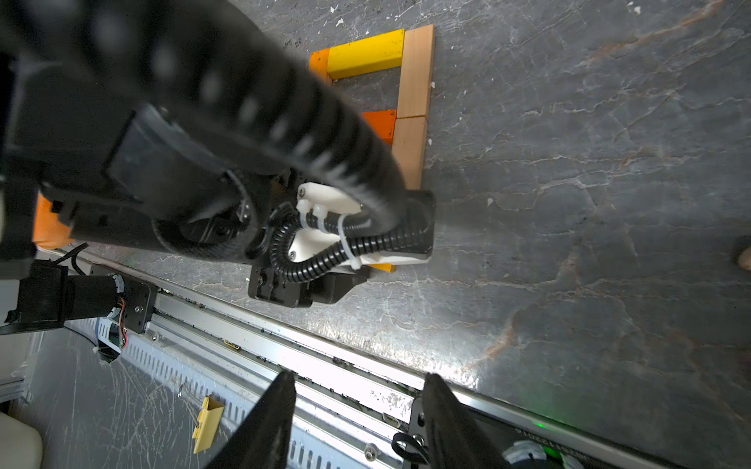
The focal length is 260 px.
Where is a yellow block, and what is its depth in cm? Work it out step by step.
Pixel: (371, 54)
Edges: (327, 63), (402, 47)
Apparent span = √((402 - 327)² + (63 - 47)²) = 77 px
True span ≈ 8.9 cm
Depth = focal length × true span / apparent span = 260 × 8.9 / 77 = 30.1 cm
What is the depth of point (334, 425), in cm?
26.1
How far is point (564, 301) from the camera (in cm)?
20.3
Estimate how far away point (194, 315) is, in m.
0.37
